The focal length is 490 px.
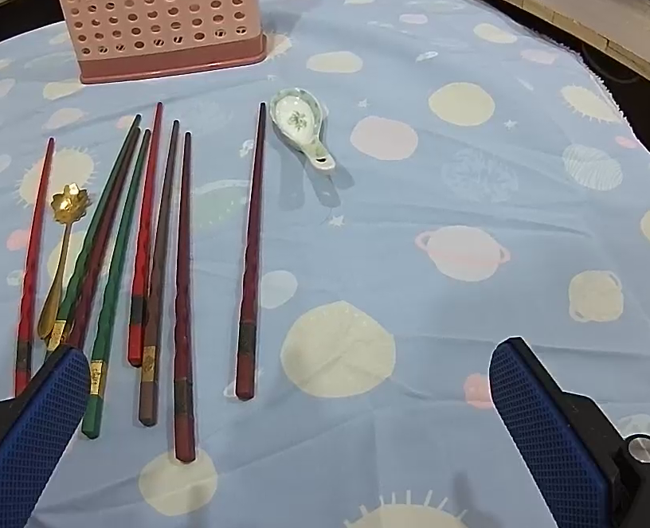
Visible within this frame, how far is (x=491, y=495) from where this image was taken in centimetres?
18.3

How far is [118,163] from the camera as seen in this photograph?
1.064 ft

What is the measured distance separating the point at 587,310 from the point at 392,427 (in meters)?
0.125

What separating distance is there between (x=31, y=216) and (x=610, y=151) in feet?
1.391

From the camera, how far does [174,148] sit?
1.104ft

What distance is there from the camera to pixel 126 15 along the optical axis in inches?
14.37

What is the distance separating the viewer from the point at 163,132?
1.151 feet

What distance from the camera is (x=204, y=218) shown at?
0.290 m

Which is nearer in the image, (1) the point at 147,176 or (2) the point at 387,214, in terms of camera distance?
(2) the point at 387,214

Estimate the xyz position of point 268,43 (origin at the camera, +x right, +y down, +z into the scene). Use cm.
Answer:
(-5.2, -21.0, 43.8)

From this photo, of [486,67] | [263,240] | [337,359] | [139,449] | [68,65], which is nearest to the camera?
[139,449]

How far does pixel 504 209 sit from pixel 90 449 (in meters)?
0.264

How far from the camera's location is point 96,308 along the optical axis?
24.9 centimetres

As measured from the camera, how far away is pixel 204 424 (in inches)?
8.18

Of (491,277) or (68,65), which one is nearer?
(491,277)

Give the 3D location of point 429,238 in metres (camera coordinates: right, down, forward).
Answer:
(0.060, -0.014, 0.277)

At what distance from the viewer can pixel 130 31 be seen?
37.8 centimetres

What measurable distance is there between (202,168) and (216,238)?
6.7 cm

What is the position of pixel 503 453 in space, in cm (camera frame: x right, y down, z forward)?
(7.8, 8.3, 19.5)

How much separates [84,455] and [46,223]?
0.169m

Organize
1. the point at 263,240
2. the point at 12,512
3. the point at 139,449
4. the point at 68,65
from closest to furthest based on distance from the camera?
the point at 12,512, the point at 139,449, the point at 263,240, the point at 68,65

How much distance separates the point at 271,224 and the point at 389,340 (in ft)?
0.332

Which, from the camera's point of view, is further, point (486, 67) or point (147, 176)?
point (486, 67)
